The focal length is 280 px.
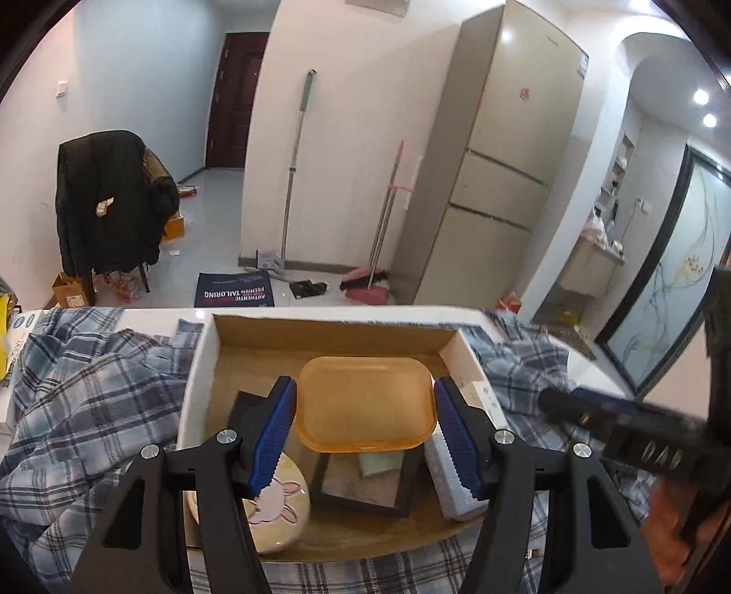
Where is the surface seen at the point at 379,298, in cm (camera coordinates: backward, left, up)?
(-157.6, -7.9, 5.6)

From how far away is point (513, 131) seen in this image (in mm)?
875

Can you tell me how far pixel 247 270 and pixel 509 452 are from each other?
1.73 metres

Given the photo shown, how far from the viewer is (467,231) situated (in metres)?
1.18

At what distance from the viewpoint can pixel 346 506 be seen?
150mm

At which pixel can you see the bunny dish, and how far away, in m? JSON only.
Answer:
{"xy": [274, 507], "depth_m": 0.114}

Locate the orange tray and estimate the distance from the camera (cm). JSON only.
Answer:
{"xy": [364, 405], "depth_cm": 11.1}

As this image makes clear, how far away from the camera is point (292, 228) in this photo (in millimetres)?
1531

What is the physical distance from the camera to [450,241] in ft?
3.95

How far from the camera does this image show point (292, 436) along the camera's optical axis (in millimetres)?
195

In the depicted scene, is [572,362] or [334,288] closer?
[572,362]

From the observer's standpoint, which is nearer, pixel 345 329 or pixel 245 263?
pixel 345 329

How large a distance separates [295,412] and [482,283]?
1.44 meters

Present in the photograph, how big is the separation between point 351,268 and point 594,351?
224.0 cm

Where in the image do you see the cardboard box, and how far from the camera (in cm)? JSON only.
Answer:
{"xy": [200, 365], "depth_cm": 17.9}

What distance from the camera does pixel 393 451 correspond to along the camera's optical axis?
196 millimetres

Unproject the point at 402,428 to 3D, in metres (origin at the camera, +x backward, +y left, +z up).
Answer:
(-0.110, -0.016, -0.051)

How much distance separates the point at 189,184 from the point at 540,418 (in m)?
3.74

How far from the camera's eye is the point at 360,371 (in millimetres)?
118

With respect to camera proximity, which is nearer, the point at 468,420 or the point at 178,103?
the point at 468,420
